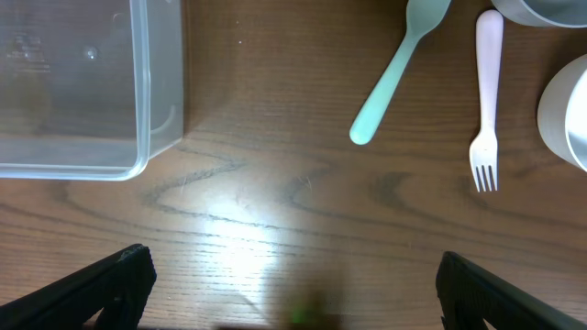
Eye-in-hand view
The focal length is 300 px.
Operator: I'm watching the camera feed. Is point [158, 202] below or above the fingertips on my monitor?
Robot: Above.
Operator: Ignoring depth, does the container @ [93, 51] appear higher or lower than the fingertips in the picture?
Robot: Higher.
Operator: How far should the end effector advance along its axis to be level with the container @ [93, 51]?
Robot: ~8.5 inches.
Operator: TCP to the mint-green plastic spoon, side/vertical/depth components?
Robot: 4.4 inches right / 3.2 inches up / 8.2 inches forward.
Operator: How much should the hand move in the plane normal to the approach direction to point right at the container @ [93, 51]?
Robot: 7.2 inches left / 2.1 inches up.
